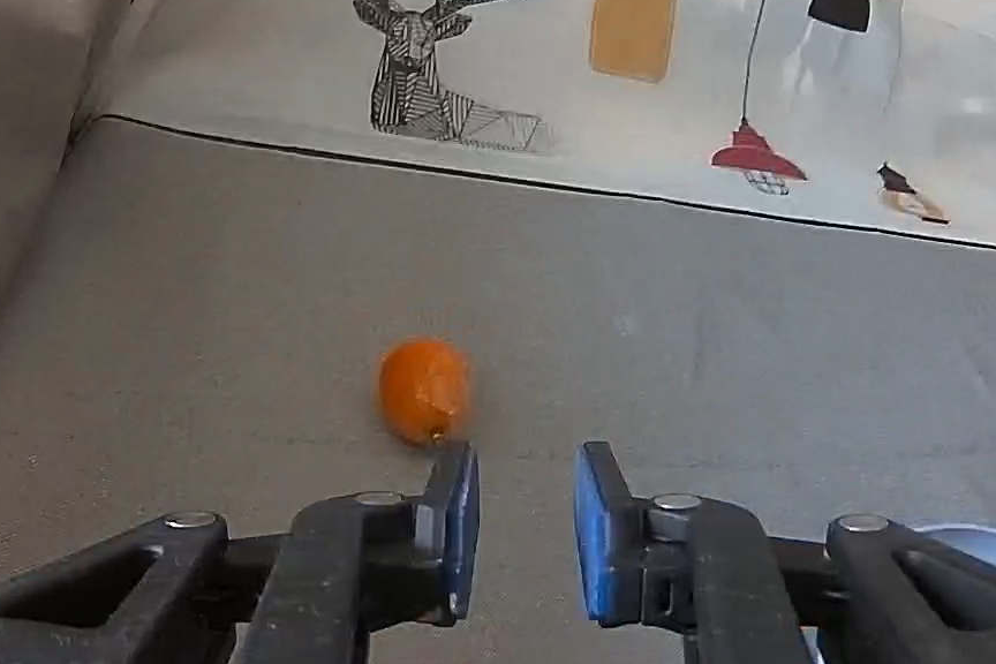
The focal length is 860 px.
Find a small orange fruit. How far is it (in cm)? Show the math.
Position in the image: (423, 389)
Edges: (424, 338), (424, 444)
Size in pixels = 444 − 338 = 106 px
Real size ≈ 3.9 cm
Depth = focal length × real size / size in pixels = 860 × 3.9 / 106 = 31.6 cm
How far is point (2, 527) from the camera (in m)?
0.210
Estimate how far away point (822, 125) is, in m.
0.641
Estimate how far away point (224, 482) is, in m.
0.272
